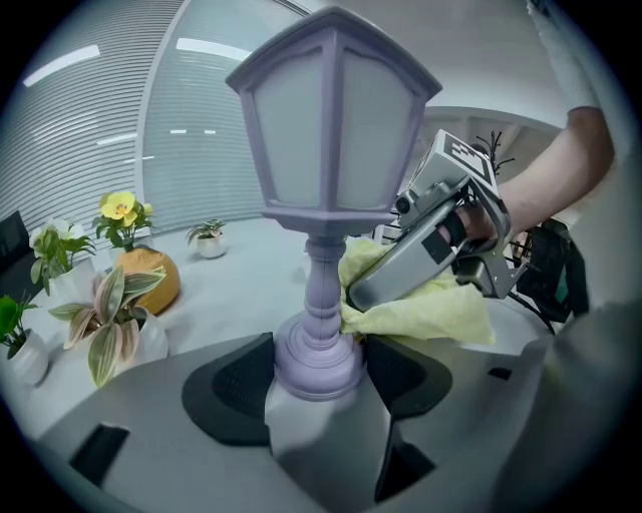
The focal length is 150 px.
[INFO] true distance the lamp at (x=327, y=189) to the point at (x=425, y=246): 0.080 metres
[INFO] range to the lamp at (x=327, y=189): 0.040 metres
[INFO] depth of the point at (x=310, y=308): 0.076 metres
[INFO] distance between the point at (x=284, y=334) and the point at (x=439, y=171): 0.174 metres
